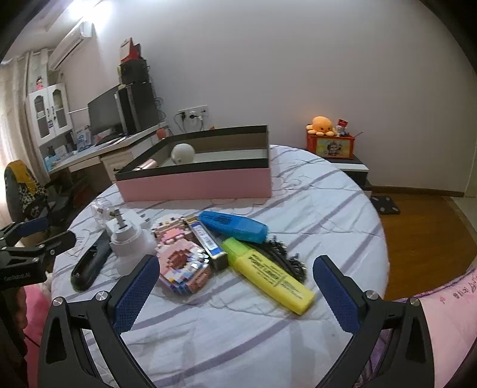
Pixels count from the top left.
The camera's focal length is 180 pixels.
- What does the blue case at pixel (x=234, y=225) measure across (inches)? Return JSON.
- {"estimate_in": 1.0}
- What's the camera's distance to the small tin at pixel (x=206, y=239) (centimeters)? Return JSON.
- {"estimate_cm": 18.6}
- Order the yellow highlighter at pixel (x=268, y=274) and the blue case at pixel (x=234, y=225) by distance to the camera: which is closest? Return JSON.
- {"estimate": "yellow highlighter"}
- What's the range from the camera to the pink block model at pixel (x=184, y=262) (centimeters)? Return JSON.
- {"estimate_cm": 16.1}
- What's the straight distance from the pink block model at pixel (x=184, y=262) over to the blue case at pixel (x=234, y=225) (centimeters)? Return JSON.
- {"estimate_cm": 6.3}
